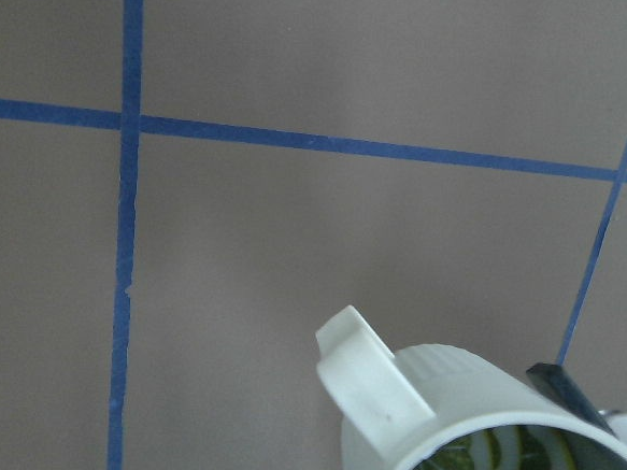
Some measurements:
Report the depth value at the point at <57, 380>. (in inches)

12.4 inches.

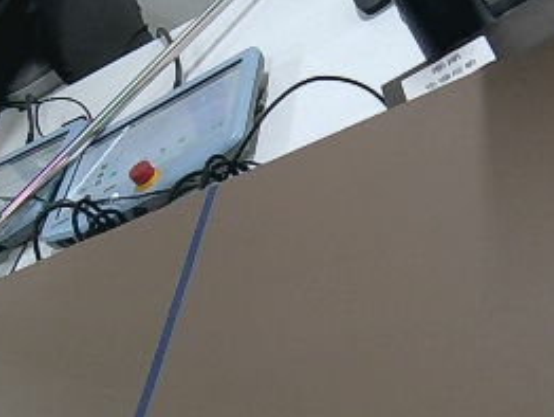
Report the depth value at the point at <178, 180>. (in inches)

42.0 inches.

